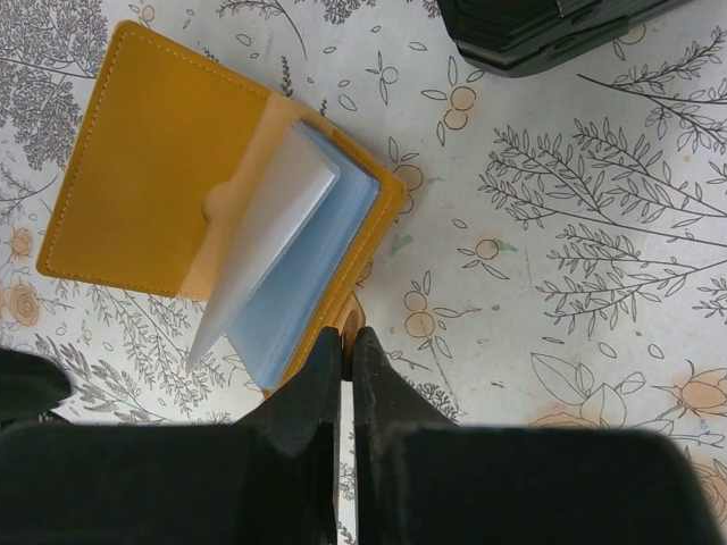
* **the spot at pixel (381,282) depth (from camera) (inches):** 8.3
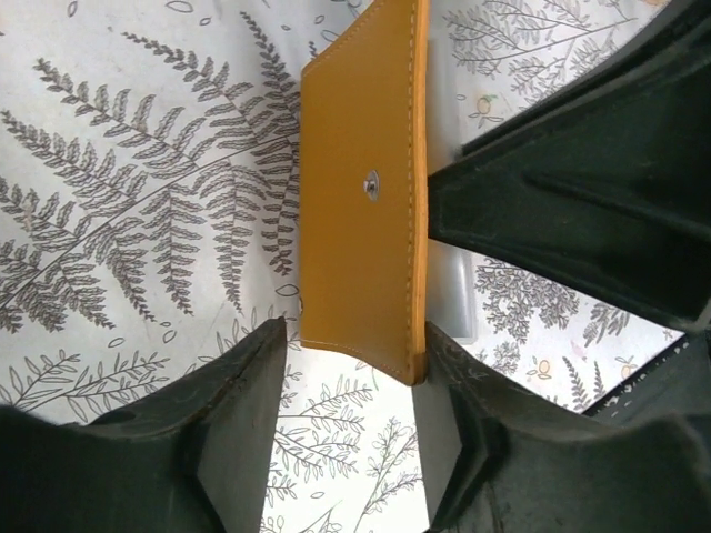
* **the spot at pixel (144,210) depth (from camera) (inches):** 6.4
